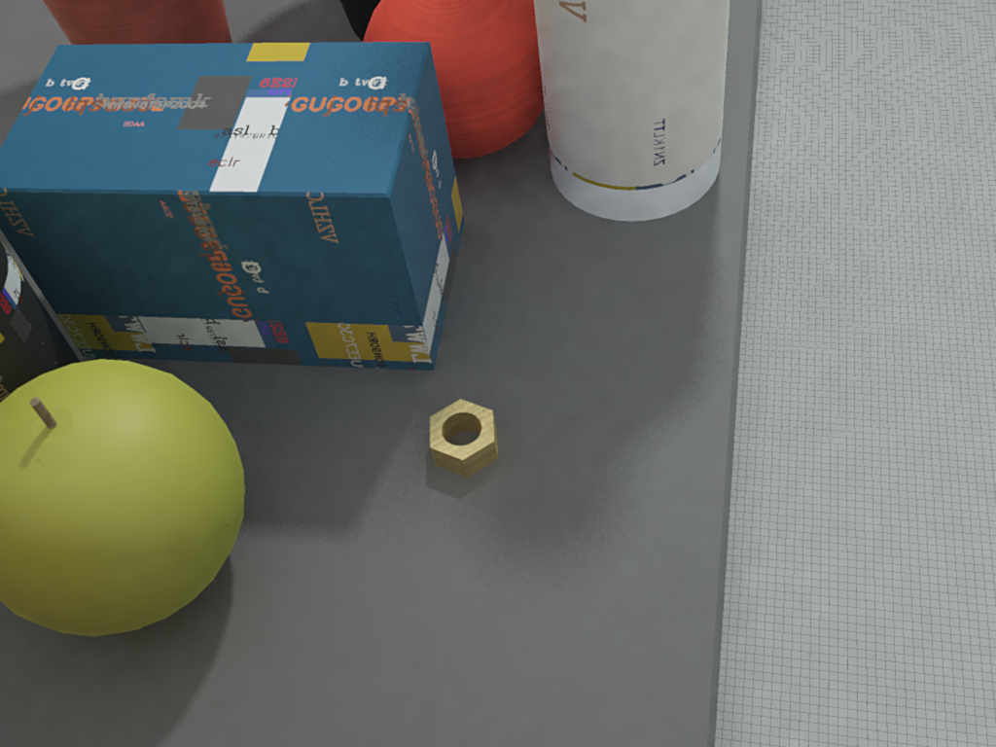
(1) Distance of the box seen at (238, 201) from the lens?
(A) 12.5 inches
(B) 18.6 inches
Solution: (A) 12.5 inches
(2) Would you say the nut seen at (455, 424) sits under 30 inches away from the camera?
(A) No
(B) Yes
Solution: (B) Yes
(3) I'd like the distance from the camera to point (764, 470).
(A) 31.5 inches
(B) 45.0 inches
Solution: (B) 45.0 inches
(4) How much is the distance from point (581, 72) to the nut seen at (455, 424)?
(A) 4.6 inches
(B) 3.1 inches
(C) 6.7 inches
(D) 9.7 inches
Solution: (A) 4.6 inches
